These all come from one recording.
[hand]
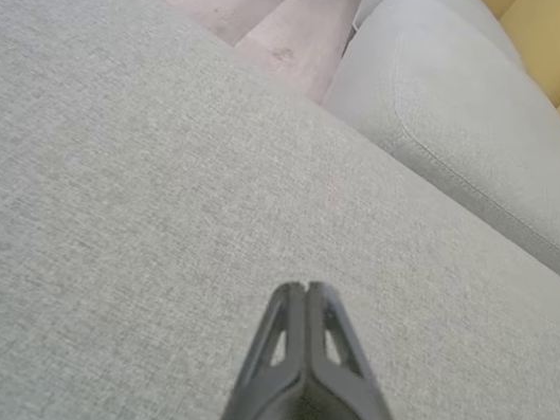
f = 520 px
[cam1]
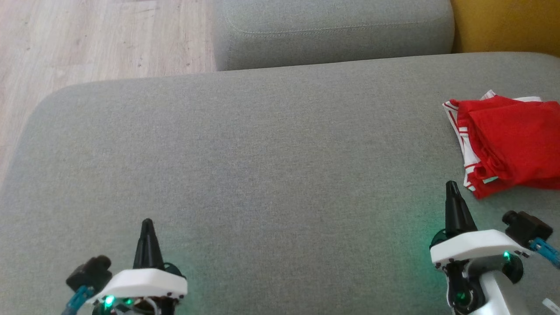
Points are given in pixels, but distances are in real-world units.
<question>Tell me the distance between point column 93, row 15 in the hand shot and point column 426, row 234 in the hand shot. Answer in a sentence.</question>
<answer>A straight line from point column 93, row 15 in the hand shot to point column 426, row 234 in the hand shot would be 229 millimeters long.</answer>
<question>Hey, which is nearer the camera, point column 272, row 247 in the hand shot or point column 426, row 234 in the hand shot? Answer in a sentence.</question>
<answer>Of point column 272, row 247 in the hand shot and point column 426, row 234 in the hand shot, the lower depth value goes to point column 272, row 247 in the hand shot.</answer>
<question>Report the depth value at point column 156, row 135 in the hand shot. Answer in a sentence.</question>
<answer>The distance from the camera to point column 156, row 135 in the hand shot is 239 millimeters.</answer>
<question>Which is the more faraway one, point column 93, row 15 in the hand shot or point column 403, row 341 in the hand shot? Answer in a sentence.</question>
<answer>Of the two, point column 93, row 15 in the hand shot and point column 403, row 341 in the hand shot, the farther is point column 93, row 15 in the hand shot.</answer>
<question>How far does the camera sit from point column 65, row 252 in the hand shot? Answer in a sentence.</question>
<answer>Seen from the camera, point column 65, row 252 in the hand shot lies at a depth of 168 millimeters.</answer>
